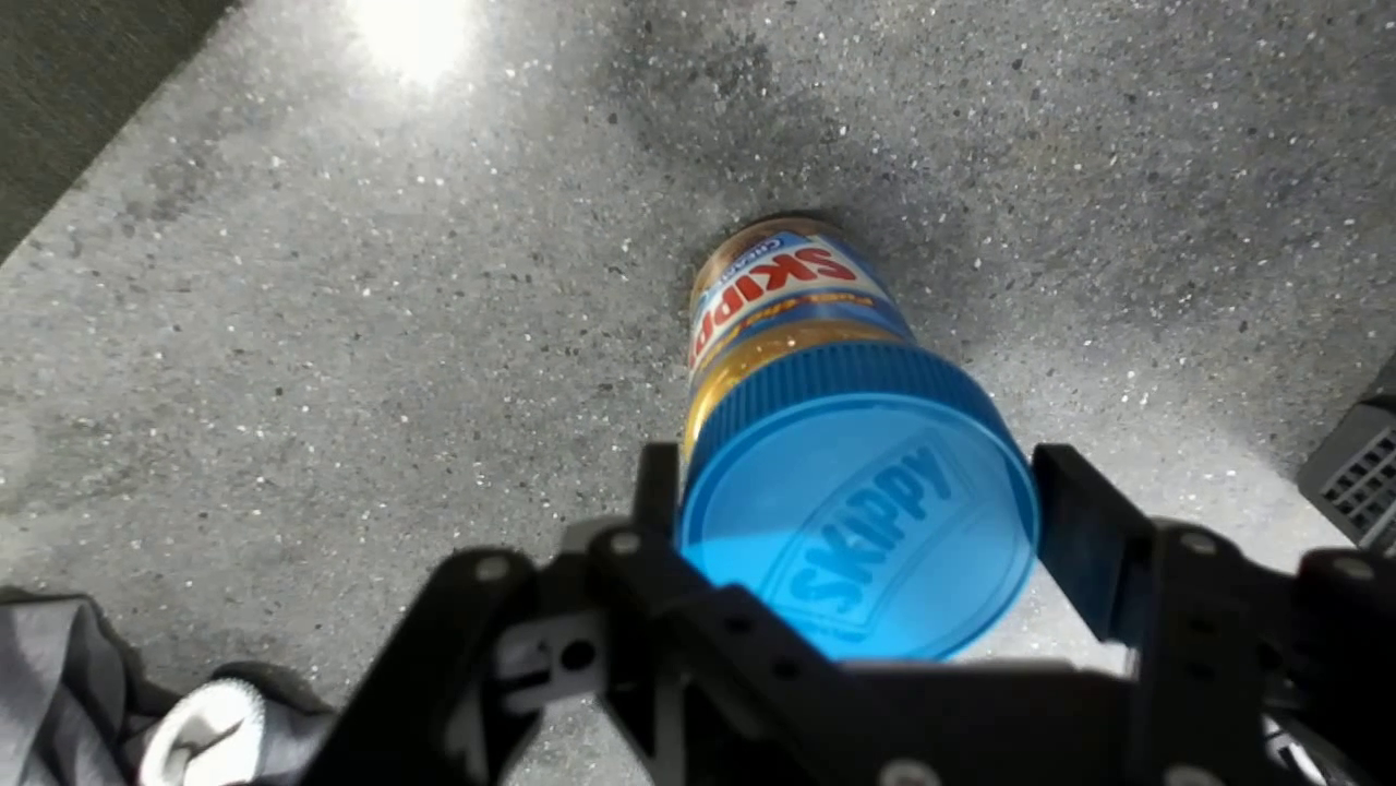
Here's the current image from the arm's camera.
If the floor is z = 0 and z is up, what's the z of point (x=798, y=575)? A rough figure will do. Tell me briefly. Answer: Point (x=798, y=575) is 165 millimetres above the floor.
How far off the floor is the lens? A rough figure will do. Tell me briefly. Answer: The camera is 296 millimetres above the floor.
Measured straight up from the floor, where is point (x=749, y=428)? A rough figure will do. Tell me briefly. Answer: Point (x=749, y=428) is 158 millimetres above the floor.
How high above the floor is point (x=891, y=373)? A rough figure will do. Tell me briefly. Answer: Point (x=891, y=373) is 153 millimetres above the floor.
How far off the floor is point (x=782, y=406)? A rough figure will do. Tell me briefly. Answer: Relative to the floor, the height of point (x=782, y=406) is 157 millimetres.
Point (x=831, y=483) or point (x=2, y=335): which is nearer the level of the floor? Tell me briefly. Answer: Of point (x=831, y=483) and point (x=2, y=335), point (x=2, y=335) is lower.
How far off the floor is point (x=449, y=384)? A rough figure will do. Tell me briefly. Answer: Measured up from the floor, point (x=449, y=384) is at 0 millimetres.
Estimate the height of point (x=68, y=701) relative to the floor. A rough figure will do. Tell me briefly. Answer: Relative to the floor, the height of point (x=68, y=701) is 23 millimetres.
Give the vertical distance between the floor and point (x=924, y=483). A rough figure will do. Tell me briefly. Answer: Point (x=924, y=483) is 163 millimetres above the floor.
